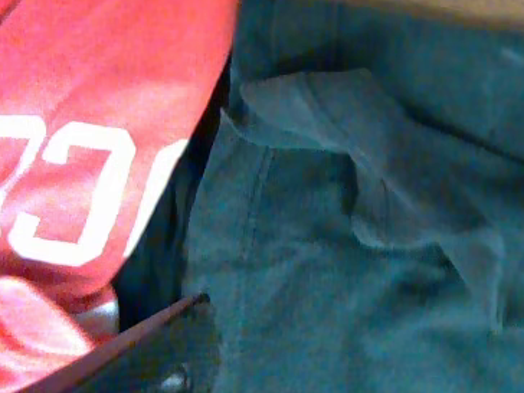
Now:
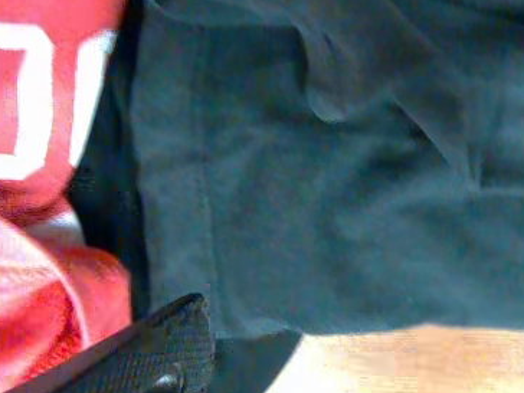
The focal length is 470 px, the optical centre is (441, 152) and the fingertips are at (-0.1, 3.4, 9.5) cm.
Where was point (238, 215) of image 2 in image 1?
[270, 324]
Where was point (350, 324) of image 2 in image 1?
out of view
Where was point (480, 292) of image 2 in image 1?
out of view
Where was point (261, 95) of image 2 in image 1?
[309, 214]
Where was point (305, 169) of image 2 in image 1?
[340, 287]
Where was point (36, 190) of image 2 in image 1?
[88, 279]
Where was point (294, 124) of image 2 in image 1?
[336, 244]
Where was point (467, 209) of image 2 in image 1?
[483, 339]
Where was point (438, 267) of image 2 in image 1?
[450, 391]
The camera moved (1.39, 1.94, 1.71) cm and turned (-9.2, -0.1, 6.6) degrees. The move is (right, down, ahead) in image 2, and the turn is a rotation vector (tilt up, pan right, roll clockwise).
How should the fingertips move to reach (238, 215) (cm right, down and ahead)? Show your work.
Same point in image 1: (270, 324)
Lens distortion: small
Corrected for the turn = (270, 324) rotated by (9.2, 0.1, -6.6) degrees = (295, 260)
Disparity in x = 295 - 238 = 57 px
Pixels from centre = 295 - 441 = -146 px
Depth = (focal length × move right - pixels from centre × move ahead) / disparity = (470 × 1.39 - (-146) × 1.71) / 57 = (653.3 - (-249.66)) / 57 = 902.96 / 57 = 15.8 cm
Right of the camera = (x - centre x) × depth / focal length = (238 - 441) × 15.8 / 470 = -6.8 cm
Down from the camera = (y - centre y) × depth / focal length = (215 - 152) × 15.8 / 470 = 2.1 cm
Offset = (right, down, depth) - fingertips = (-6.8, 2.1, 15.8) - (-0.1, 3.4, 9.5) = (-6.7, -1.3, 6.3) cm
If I closed now, would that point be between the fingertips? no
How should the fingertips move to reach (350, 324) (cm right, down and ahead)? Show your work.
Same point in image 1: out of view, so can't triangulate
Estimated depth ≈ 17.4 cm
Right of the camera = (x - centre x) × depth / focal length = (350 - 441) × 17.4 / 470 = -3.4 cm
Down from the camera = (y - centre y) × depth / focal length = (324 - 152) × 17.4 / 470 = 6.4 cm
Offset = (right, down, depth) - fingertips = (-3.4, 6.4, 17.4) - (-0.1, 3.4, 9.5) = (-3.3, 3.0, 7.9) cm
If I closed now, would that point be between the fingertips? no
